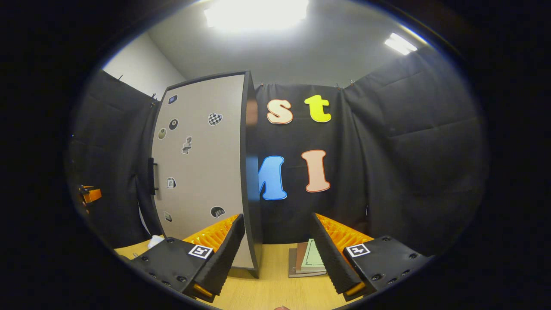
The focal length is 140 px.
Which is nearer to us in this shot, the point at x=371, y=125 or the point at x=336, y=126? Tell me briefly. The closer one is the point at x=371, y=125.
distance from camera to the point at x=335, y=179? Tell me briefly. Depth: 0.814 metres.
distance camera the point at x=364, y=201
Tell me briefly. Somewhere near 0.688 metres.
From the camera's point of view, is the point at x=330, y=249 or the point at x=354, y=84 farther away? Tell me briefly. The point at x=354, y=84.
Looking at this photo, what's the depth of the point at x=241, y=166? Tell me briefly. 0.378 metres.
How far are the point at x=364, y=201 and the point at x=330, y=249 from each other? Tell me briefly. Around 0.828 metres, point to point.
